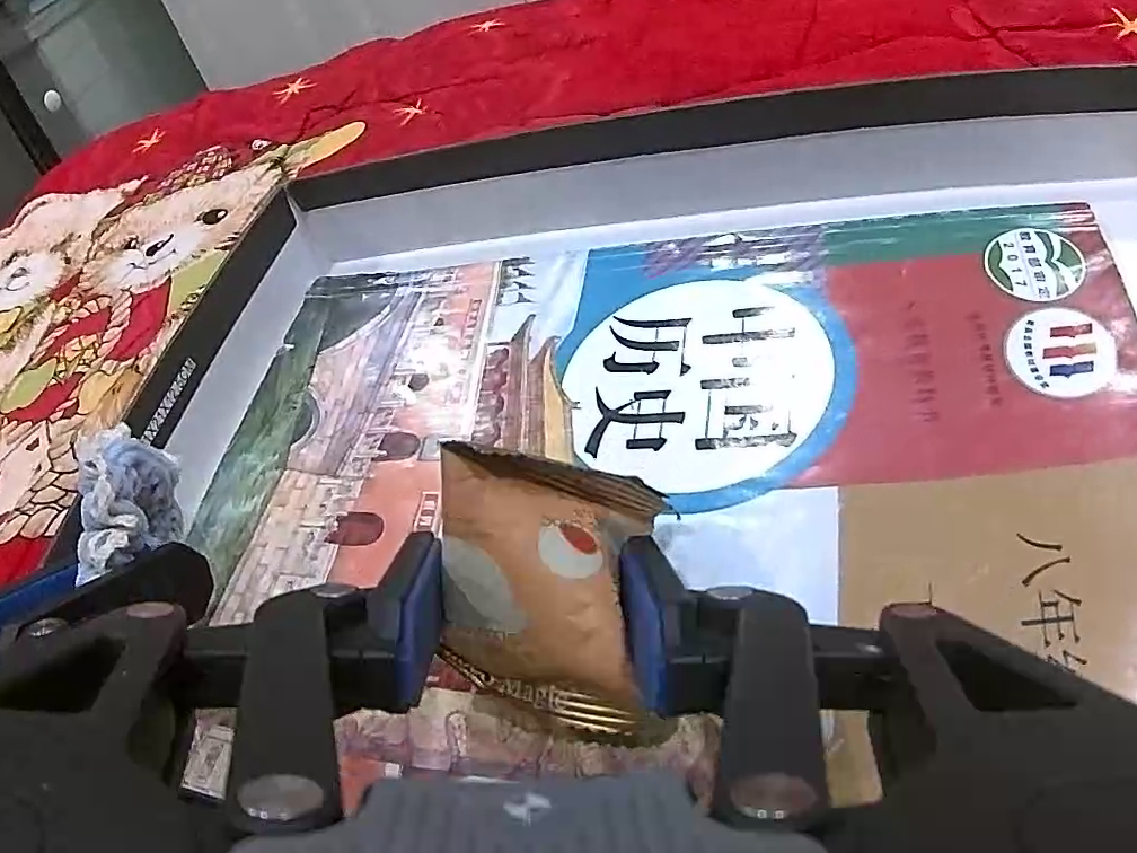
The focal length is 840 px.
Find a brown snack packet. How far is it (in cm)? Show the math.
Position in the image: (536, 533)
Edges: (525, 681), (555, 461)
Span in pixels = sqrt((555 - 525)^2 + (681 - 461)^2) = 222 px
True span ≈ 3.8 cm
Distance = focal length * true span / span in pixels = 840 * 3.8 / 222 = 14.4 cm
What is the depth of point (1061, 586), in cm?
14.2
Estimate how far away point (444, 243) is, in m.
0.297
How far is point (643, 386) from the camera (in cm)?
22.2
